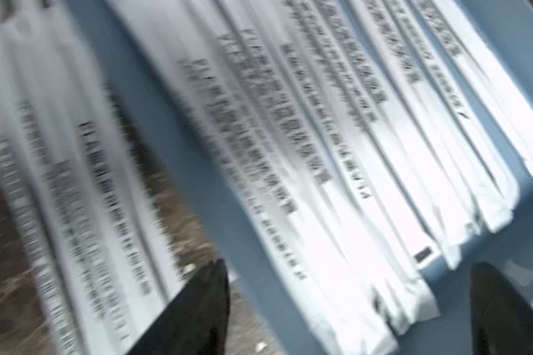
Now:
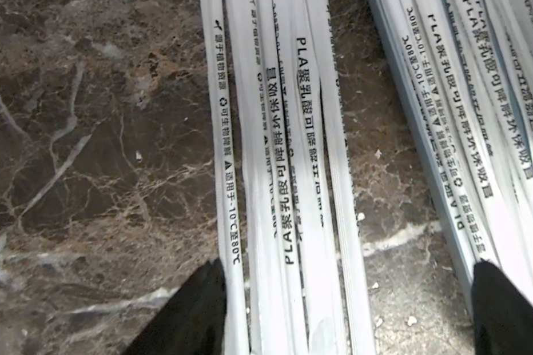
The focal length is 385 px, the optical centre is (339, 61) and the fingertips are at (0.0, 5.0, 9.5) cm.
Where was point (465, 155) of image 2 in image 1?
[261, 181]
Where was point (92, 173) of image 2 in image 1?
out of view
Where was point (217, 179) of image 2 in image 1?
[36, 283]
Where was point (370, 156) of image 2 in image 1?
[186, 208]
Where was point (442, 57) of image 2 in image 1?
[219, 96]
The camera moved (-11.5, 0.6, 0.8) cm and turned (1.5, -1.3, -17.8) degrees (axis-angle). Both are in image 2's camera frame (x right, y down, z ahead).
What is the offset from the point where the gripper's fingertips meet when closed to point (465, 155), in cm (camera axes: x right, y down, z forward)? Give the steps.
Same point in image 1: (261, 181)
Lens distortion: small
Corrected for the turn = (261, 181) rotated by (-1.5, 1.3, 17.8) degrees = (235, 163)
Parallax in x = 235 - 465 = -230 px
Pixels from centre = 235 - 339 = -104 px
Depth = (focal length * move right - pixels from centre * move ahead) / parallax = (385 * (-11.5) - (-104) * 0.8) / (-230) = (-4427.5 - (-83.2)) / (-230) = -4344.3 / (-230) = 18.9 cm
Right of the camera ~ 6.2 cm
Down from the camera ~ 4.3 cm
Offset = (right, down, depth) - fingertips = (6.2, 4.3, 18.9) - (0.0, 5.0, 9.5) = (6.2, -0.7, 9.4) cm
Between the fingers? no
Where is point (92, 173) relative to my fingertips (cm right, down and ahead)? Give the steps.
Same point in image 1: out of view, so can't triangulate
Depth by eye ~ 18.7 cm
Right of the camera ~ -12.0 cm
Down from the camera ~ 5.1 cm
Offset = (right, down, depth) - fingertips = (-12.0, 5.1, 18.7) - (0.0, 5.0, 9.5) = (-12.0, 0.1, 9.2) cm
Between the fingers? no
